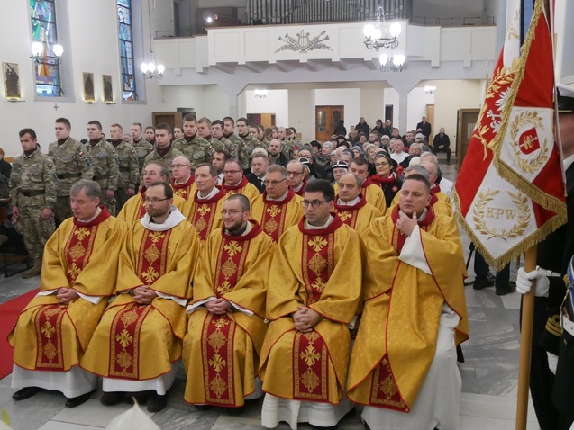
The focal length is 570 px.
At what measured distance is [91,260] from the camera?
486 cm

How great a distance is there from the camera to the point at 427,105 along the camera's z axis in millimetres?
28959

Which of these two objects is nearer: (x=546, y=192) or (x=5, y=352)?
(x=546, y=192)

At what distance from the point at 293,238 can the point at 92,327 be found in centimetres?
179

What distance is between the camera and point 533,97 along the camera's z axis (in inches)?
111

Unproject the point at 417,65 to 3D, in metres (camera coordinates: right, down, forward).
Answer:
(4.37, -5.02, 19.08)

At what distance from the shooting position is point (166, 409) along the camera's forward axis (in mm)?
4424

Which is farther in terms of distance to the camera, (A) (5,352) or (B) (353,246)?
(A) (5,352)

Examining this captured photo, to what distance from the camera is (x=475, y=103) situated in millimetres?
27044

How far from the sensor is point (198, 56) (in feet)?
66.2

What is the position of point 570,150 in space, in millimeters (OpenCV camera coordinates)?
(1517, -344, 3044)

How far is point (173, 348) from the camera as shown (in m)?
4.51

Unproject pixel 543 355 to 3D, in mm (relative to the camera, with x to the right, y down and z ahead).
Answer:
(1454, 798, 3224)

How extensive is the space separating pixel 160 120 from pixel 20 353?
18220mm

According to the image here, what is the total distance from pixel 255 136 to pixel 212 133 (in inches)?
78.5

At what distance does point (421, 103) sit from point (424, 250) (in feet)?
86.1

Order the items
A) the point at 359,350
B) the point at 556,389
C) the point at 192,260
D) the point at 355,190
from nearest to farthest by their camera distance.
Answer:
the point at 556,389 < the point at 359,350 < the point at 192,260 < the point at 355,190

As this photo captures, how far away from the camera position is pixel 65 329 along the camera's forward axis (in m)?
4.53

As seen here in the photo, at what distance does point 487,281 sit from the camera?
24.3ft

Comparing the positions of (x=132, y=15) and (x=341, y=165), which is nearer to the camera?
(x=341, y=165)

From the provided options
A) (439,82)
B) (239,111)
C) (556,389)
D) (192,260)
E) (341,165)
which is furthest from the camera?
(439,82)

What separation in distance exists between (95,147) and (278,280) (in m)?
6.52

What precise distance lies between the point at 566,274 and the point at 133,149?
366 inches
